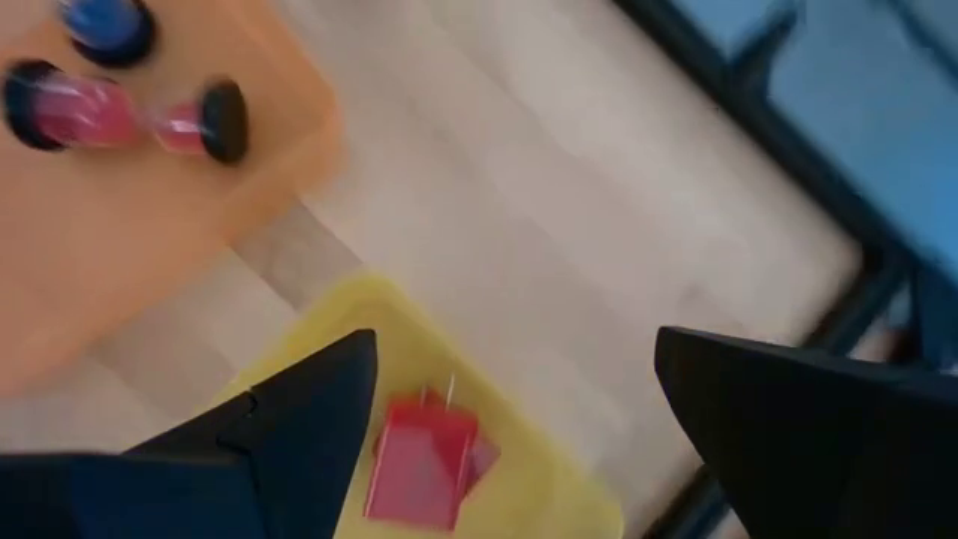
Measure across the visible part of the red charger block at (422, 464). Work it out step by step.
Physical span ≈ 4.7 cm
Edge pixels: (377, 455), (469, 474)
Apparent span = √((469 − 377)² + (474 − 455)²) = 94 px
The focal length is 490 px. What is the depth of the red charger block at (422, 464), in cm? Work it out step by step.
Distance = focal length × physical span / apparent span = 490 × 4.7 / 94 = 24.5 cm
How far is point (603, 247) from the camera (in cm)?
31.2
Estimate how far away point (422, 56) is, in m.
0.309
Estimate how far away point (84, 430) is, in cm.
26.5
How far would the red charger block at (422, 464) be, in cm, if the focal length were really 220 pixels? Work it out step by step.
Distance = focal length × physical span / apparent span = 220 × 4.7 / 94 = 11.0 cm
